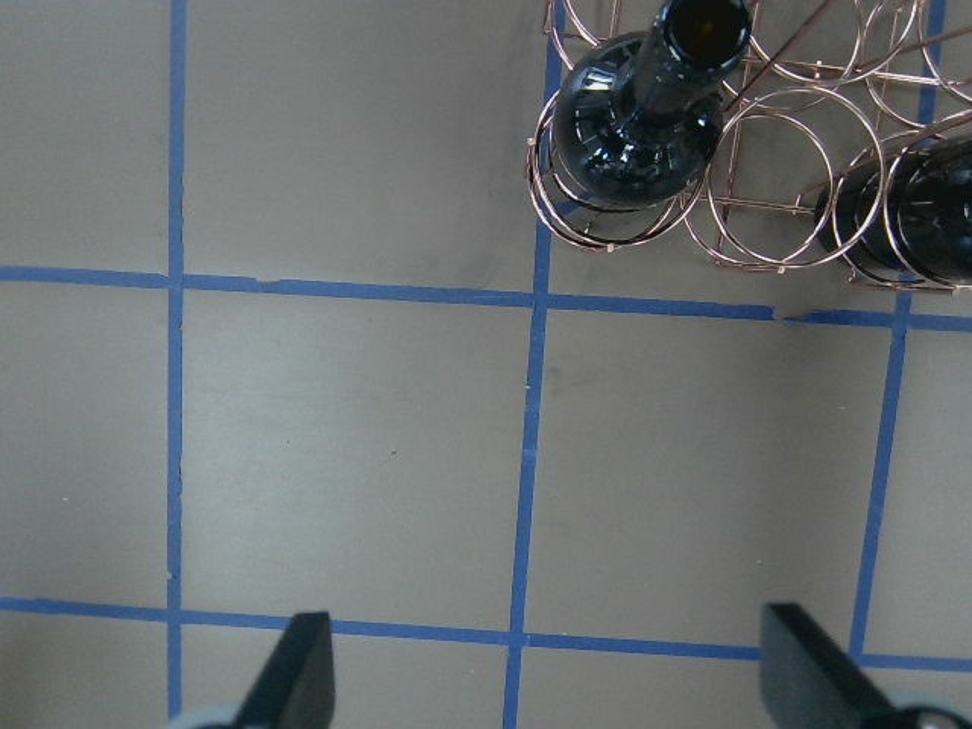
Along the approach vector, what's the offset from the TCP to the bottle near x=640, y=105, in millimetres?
110 mm
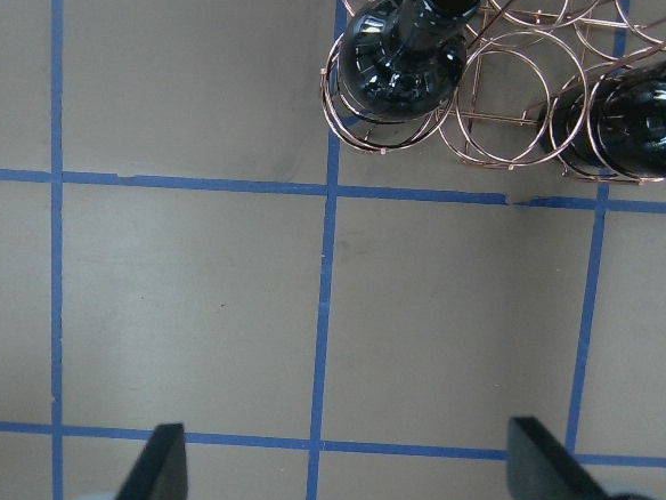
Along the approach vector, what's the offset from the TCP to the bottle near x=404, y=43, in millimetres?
108 mm
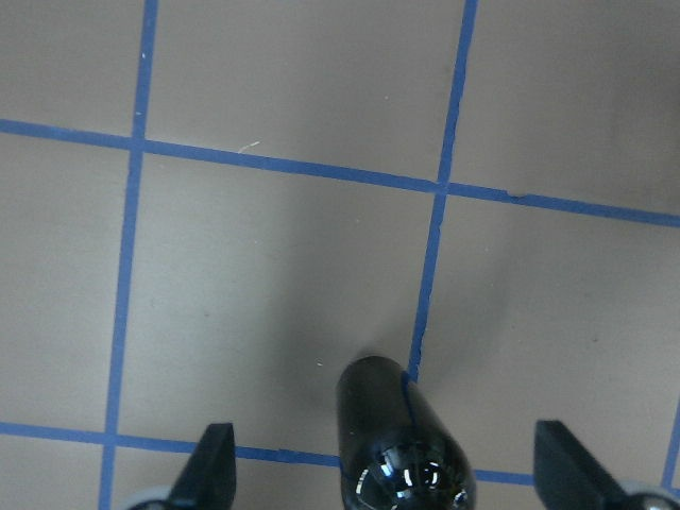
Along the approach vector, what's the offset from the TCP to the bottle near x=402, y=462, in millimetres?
68 mm
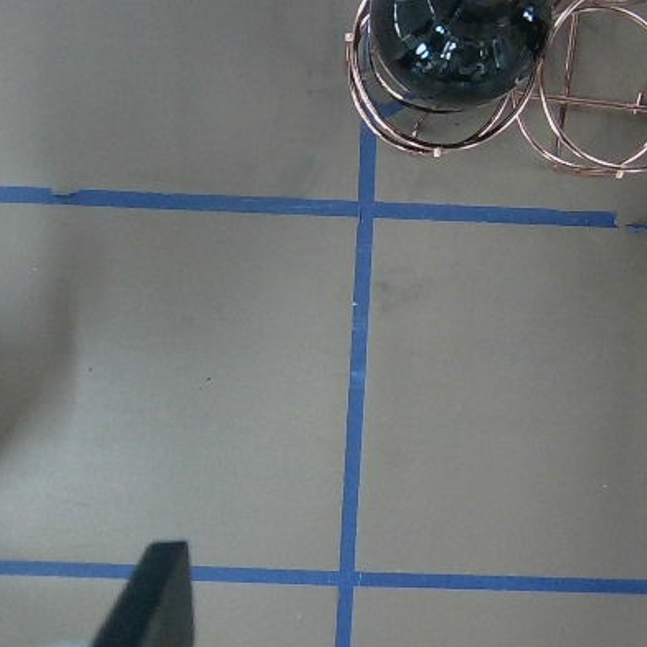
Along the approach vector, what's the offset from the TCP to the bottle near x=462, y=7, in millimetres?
115 mm
